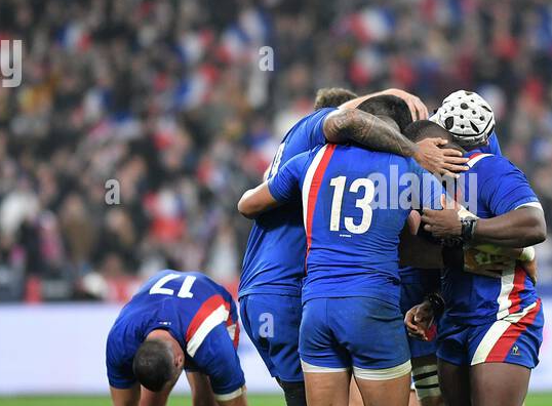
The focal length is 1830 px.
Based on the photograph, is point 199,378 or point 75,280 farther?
point 75,280

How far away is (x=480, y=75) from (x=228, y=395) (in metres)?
18.6

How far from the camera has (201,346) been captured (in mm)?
10089

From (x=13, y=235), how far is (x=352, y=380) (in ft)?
48.3

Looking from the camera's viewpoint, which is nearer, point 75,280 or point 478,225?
point 478,225

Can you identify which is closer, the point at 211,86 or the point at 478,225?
the point at 478,225

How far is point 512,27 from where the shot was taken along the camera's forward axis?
1135 inches

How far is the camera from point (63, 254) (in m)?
24.8

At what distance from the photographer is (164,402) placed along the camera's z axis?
35.5 ft

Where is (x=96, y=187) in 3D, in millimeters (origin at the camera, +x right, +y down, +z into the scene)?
(-2478, -218, 25695)

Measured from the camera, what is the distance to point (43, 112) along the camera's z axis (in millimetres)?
27693

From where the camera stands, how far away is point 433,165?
887cm

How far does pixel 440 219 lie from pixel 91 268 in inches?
633

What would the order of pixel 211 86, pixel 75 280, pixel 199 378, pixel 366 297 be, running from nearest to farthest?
pixel 366 297 → pixel 199 378 → pixel 75 280 → pixel 211 86

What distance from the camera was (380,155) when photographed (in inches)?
347

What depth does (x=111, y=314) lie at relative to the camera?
22.4 meters

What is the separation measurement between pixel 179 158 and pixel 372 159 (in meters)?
18.1

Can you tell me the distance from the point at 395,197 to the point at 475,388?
1015 millimetres

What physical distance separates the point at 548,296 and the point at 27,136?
8.54 metres

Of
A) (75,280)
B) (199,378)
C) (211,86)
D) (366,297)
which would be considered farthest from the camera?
(211,86)

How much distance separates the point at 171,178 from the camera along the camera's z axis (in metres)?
26.6

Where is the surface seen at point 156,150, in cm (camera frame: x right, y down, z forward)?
(-174, -77, 2701)

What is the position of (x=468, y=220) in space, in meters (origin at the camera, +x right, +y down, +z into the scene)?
(0.92, 0.09, 8.74)
